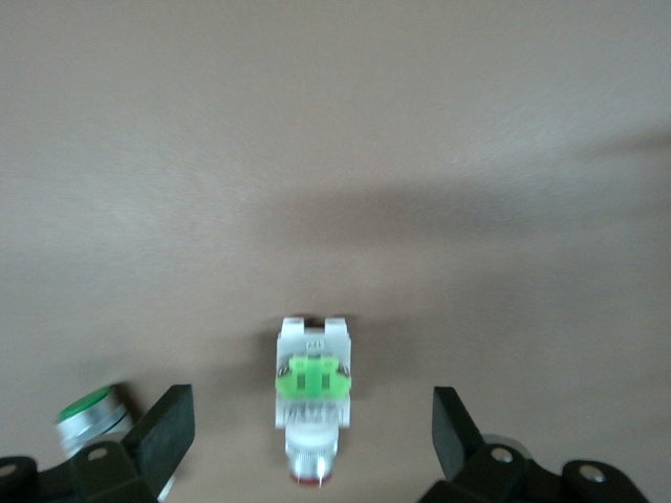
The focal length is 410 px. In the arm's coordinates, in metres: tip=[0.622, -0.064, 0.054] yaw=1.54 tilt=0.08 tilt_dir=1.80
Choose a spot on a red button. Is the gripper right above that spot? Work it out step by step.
Red button: at (309, 390)
Going straight down, the gripper lands at: (312, 381)
Gap right in the picture ≈ -0.001 m
Gap up in the picture ≈ -0.004 m
Picture right, in the arm's axes = (cos(yaw), sin(yaw)) = (cos(1.54), sin(1.54)) = (0.031, 1.000)
Picture up, in the arm's axes = (-sin(yaw), cos(yaw)) = (-1.000, 0.031)
Move = gap right × picture right + gap up × picture up = -0.001 × (0.031, 1.000) + (-0.004) × (-1.000, 0.031) = (0.004, -0.001) m
Goal = tip + move = (0.622, -0.064) + (0.004, -0.001) = (0.626, -0.065) m
Length of the move = √(0.004² + (-0.001)²) = 0.004 m
Lined up (within 0.02 m)? 0.004 < 0.02, so yes
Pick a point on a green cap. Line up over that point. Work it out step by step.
Green cap: at (84, 406)
Going straight down, the gripper lands at: (312, 381)
Gap right in the picture ≈ -0.110 m
Gap up in the picture ≈ -0.009 m
Picture right, in the arm's axes = (cos(yaw), sin(yaw)) = (cos(1.54), sin(1.54)) = (0.031, 1.000)
Picture up, in the arm's axes = (-sin(yaw), cos(yaw)) = (-1.000, 0.031)
Move = gap right × picture right + gap up × picture up = -0.110 × (0.031, 1.000) + (-0.009) × (-1.000, 0.031) = (0.006, -0.110) m
Goal = tip + move = (0.622, -0.064) + (0.006, -0.110) = (0.628, -0.174) m
Length of the move = √(0.006² + (-0.110)²) = 0.110 m
Lined up to begin with (within 0.02 m)? 0.110 ≥ 0.02, so no
